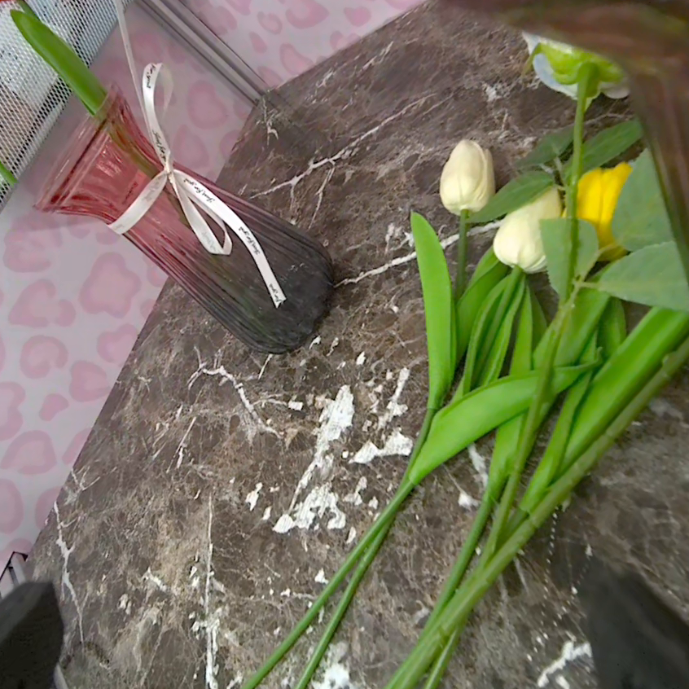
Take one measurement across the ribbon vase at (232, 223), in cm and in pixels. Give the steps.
True size: about 20.9 cm
Edge pixels: (83, 126), (332, 289)
Size in the image = sqrt((332 - 83)^2 + (289 - 126)^2) = 298 px
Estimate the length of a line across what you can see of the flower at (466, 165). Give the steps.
True size: about 4.5 cm
Edge pixels: (466, 139), (466, 210)
Size in the image = 210 - 139 = 71 px
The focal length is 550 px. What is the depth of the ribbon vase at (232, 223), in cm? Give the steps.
Depth = focal length * true size / size in the image = 550 * 20.9 / 298 = 38.6 cm
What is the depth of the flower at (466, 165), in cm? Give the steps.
Depth = focal length * true size / size in the image = 550 * 4.5 / 71 = 34.9 cm
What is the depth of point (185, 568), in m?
0.43
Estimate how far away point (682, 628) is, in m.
0.08
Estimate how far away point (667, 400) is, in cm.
23.3
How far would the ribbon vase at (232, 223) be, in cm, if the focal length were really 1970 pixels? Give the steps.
Depth = focal length * true size / size in the image = 1970 * 20.9 / 298 = 138.2 cm
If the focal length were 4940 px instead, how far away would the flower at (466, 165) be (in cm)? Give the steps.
Depth = focal length * true size / size in the image = 4940 * 4.5 / 71 = 313.1 cm
